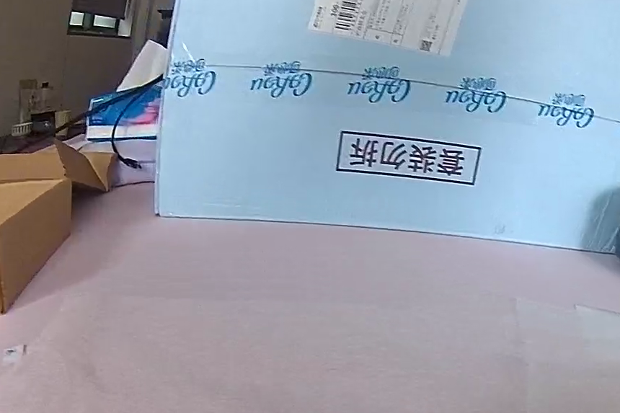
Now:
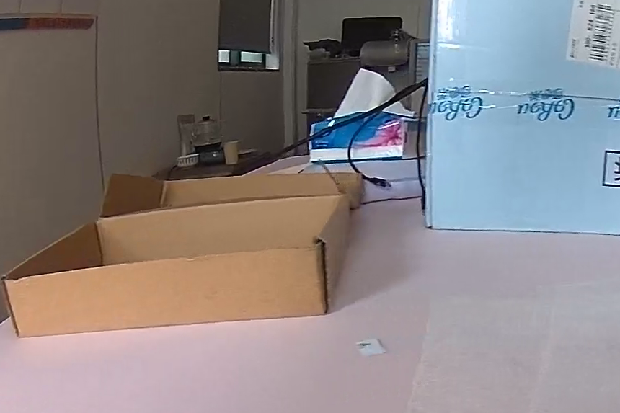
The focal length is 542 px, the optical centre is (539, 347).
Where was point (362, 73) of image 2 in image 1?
[148, 44]
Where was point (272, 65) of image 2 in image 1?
[124, 32]
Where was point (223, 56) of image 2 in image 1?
[76, 19]
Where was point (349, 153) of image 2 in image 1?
[114, 131]
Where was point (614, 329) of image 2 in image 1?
[265, 339]
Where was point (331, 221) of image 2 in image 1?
[25, 211]
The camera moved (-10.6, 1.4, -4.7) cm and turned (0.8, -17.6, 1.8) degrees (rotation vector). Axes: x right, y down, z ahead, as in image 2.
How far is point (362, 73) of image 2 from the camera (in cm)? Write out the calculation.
In image 1: (148, 44)
Lens distortion: too large to triangulate
Depth by eye ≈ 69.9 cm
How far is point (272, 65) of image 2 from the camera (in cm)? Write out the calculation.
In image 1: (124, 32)
Lens distortion: too large to triangulate
Depth by eye ≈ 321.2 cm
